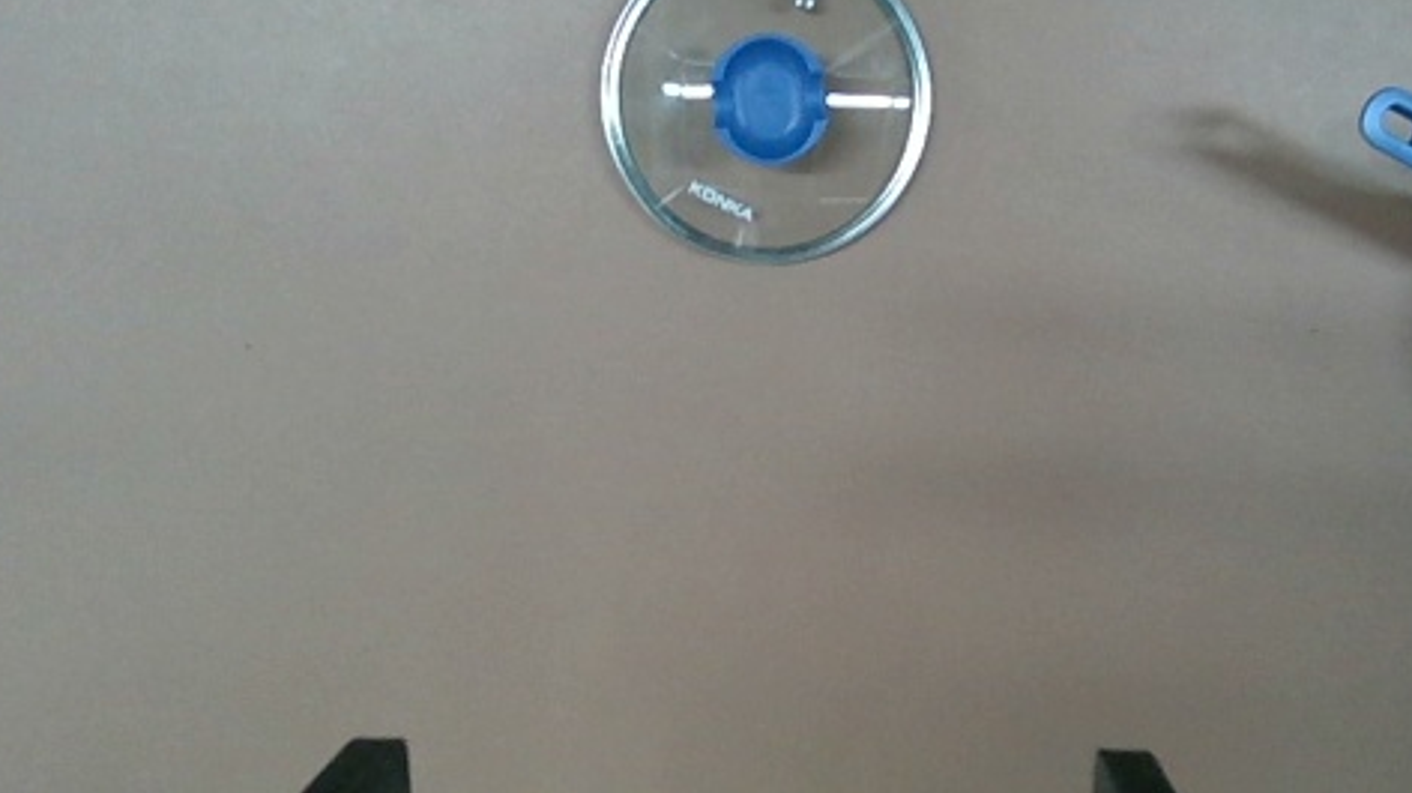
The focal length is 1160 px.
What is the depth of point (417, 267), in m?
0.622
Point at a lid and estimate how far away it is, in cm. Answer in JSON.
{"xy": [767, 73], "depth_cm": 56.7}
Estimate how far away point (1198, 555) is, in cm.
69.0
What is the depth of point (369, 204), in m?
0.613
